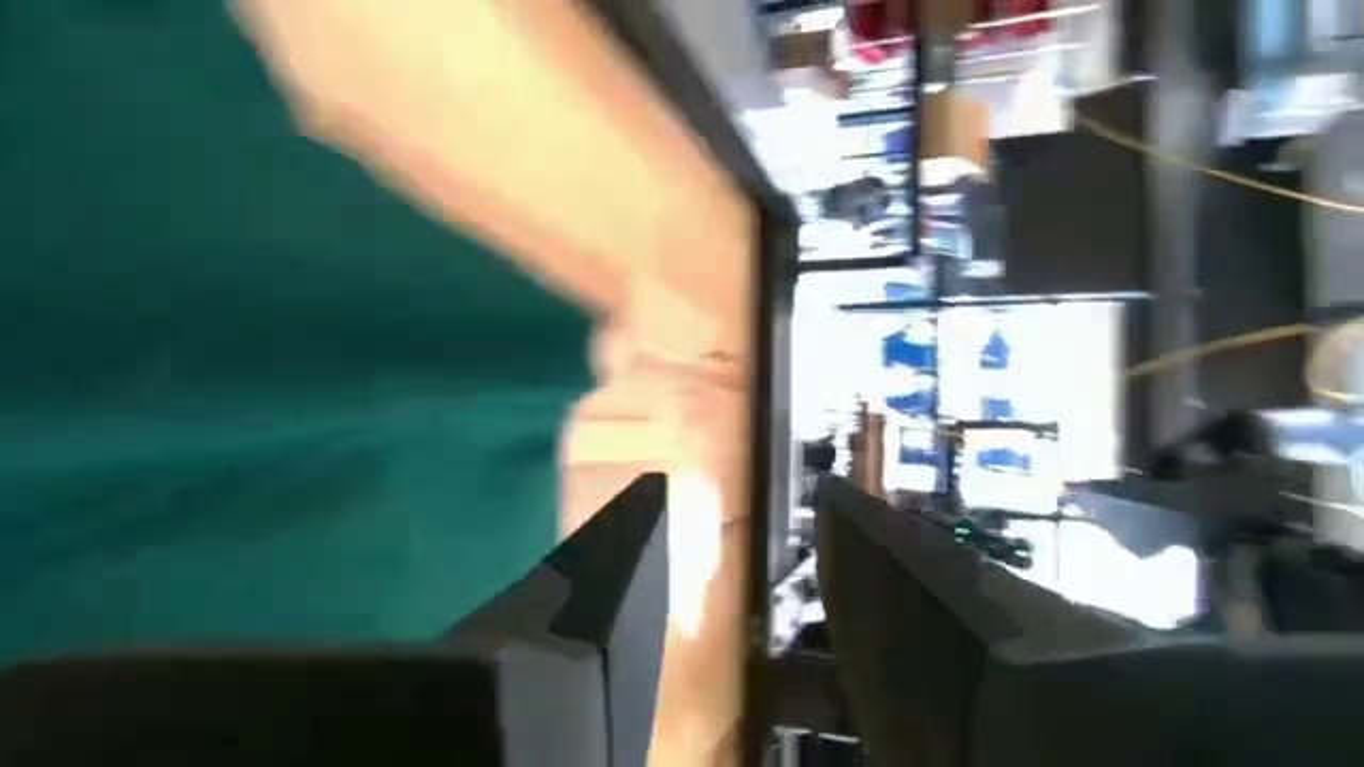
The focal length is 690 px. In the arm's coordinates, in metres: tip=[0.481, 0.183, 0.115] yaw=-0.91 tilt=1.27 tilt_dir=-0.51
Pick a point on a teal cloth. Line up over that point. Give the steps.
Teal cloth: at (254, 384)
Spot straight below the gripper: (248, 488)
Offset right in the image ≈ 0.001 m
Offset up in the image ≈ 0.022 m
Image right, in the arm's axes = (cos(yaw), sin(yaw)) = (cos(-0.91), sin(-0.91)) = (0.614, -0.790)
Image up, in the arm's axes = (-sin(yaw), cos(yaw)) = (0.790, 0.614)
Move = offset right · image right + offset up · image up = 0.001 · (0.614, -0.790) + 0.022 · (0.790, 0.614) = (0.018, 0.013) m
Target = tip + move = (0.481, 0.183) + (0.018, 0.013) = (0.499, 0.196) m
Length of the move = √(0.018² + 0.013²) = 0.022 m
Lined up to begin with (within 0.02 m)? 0.022 ≥ 0.02, so no
